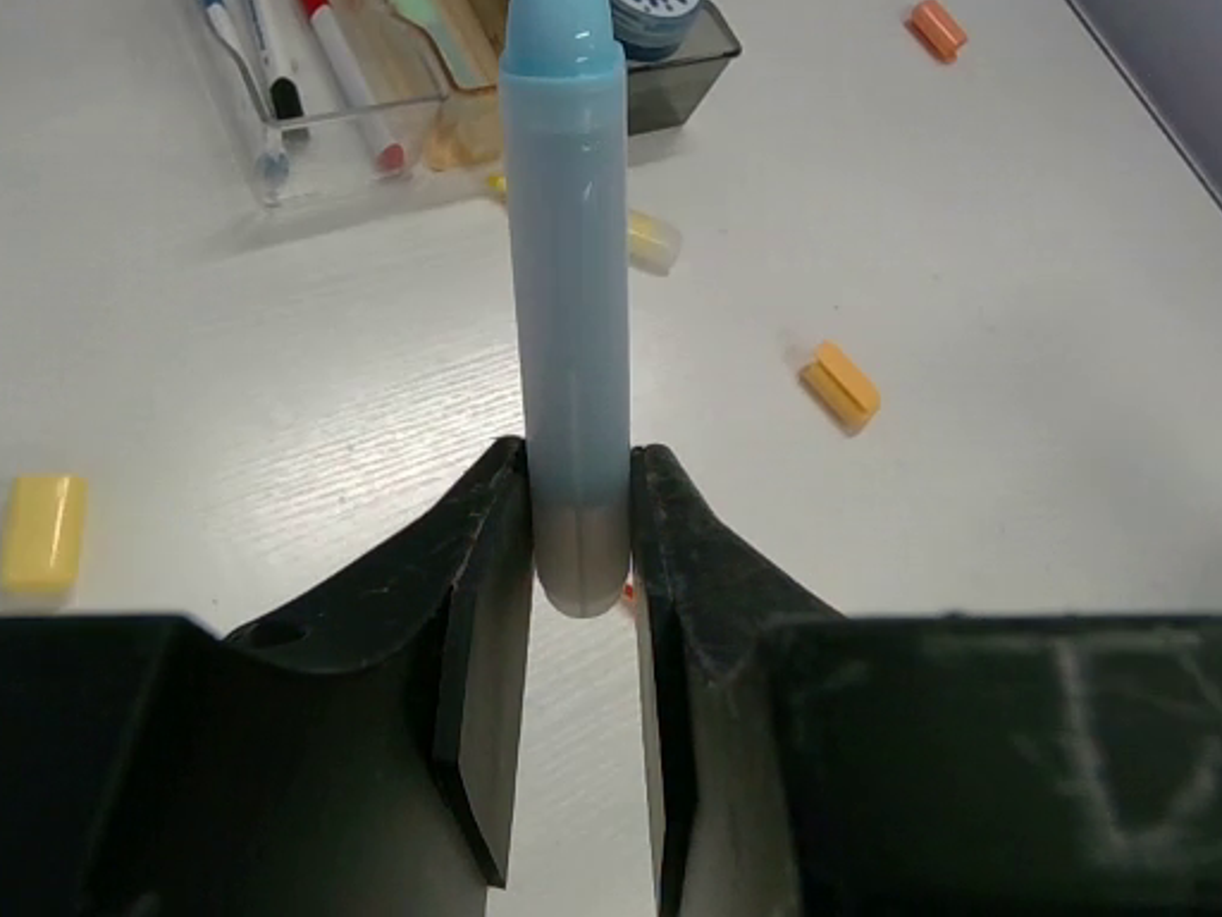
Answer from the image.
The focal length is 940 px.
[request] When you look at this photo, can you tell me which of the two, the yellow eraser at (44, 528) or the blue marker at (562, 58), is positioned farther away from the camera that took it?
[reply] the yellow eraser
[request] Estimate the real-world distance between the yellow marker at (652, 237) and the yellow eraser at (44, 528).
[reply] 29.0cm
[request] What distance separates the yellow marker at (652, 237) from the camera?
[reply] 47.3cm
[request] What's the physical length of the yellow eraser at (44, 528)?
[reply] 3.9cm
